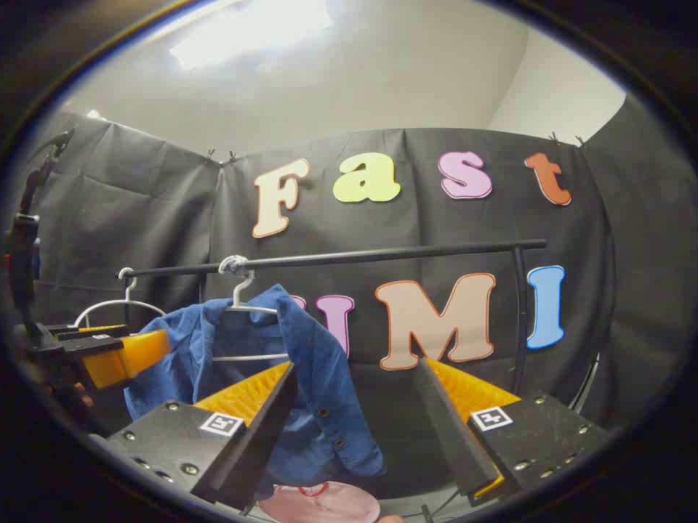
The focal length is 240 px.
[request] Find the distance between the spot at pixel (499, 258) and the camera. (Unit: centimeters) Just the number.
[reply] 58.4
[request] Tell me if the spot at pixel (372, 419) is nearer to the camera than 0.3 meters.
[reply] No
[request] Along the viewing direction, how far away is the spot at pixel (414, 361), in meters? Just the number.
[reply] 0.578
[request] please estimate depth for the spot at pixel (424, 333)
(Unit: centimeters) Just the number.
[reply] 58.9
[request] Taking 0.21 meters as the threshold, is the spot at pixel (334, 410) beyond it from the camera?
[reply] Yes
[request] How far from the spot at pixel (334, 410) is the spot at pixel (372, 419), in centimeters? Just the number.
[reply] 31.5
